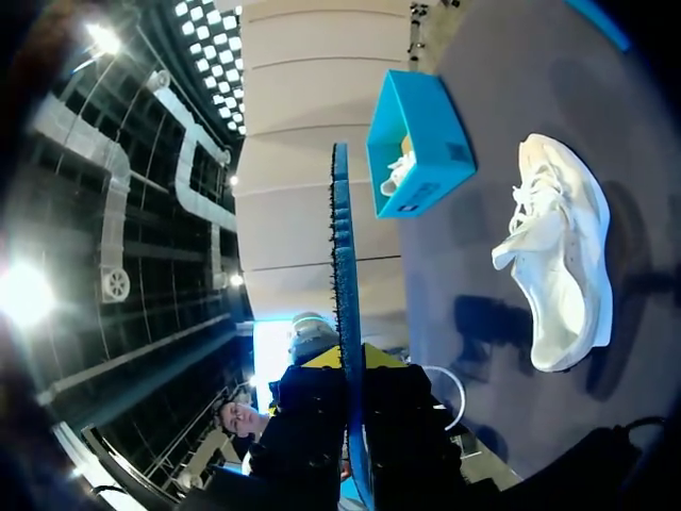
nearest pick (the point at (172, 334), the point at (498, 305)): the point at (498, 305)
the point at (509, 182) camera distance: 0.304 m
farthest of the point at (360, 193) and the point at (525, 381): the point at (360, 193)
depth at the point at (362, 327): 2.051 m
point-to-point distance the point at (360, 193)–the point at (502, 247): 1.784 m
